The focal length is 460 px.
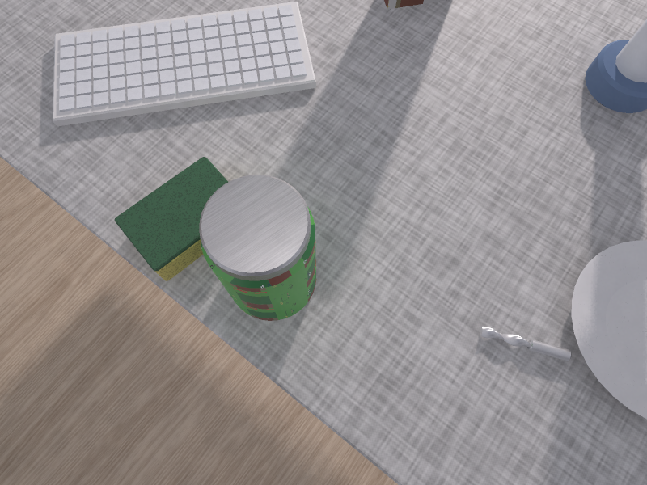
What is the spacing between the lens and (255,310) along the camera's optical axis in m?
0.40

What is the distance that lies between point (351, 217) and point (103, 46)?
1.195ft

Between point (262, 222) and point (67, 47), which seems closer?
point (262, 222)

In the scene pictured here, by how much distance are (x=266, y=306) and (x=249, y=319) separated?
0.07m

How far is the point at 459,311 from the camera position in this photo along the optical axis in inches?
17.70

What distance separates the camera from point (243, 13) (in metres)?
0.57

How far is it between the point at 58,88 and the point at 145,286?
857 mm

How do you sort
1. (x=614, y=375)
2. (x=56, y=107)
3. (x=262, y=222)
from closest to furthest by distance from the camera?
(x=262, y=222) → (x=614, y=375) → (x=56, y=107)

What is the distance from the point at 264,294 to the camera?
348mm

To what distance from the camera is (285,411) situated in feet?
3.88

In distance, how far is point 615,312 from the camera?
44.6 cm

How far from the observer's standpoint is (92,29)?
0.56 m

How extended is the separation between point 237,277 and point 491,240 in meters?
0.28

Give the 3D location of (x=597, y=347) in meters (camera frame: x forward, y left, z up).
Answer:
(0.427, -0.256, -0.098)

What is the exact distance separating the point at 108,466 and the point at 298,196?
3.668ft

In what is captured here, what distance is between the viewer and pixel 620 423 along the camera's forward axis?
0.41m

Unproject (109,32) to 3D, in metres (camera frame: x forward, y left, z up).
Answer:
(0.554, 0.259, 0.255)

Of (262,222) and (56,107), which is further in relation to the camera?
(56,107)

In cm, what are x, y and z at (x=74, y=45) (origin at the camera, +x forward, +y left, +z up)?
(54.9, 30.0, 23.7)

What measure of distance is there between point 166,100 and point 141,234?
0.18 metres

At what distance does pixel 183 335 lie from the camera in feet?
4.11

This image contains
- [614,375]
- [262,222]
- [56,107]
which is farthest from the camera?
[56,107]
